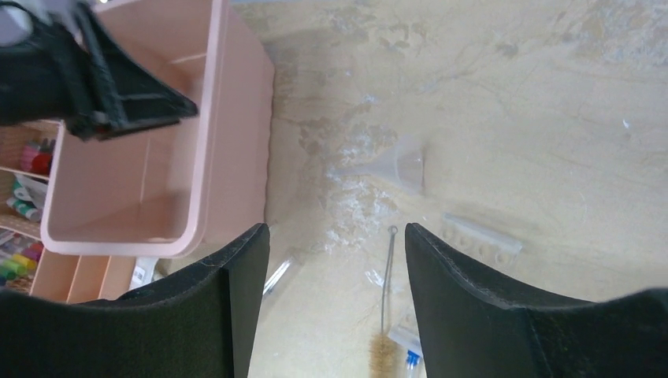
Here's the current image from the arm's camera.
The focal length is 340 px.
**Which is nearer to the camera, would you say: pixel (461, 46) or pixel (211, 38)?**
pixel (211, 38)

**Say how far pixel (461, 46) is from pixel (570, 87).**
approx. 4.8 in

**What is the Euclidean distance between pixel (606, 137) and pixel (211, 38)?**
approx. 15.3 in

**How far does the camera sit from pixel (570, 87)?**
approx. 13.4 in

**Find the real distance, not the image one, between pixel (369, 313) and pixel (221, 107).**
approx. 10.3 in

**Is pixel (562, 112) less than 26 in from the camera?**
yes

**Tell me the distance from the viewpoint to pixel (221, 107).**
approx. 13.1 in

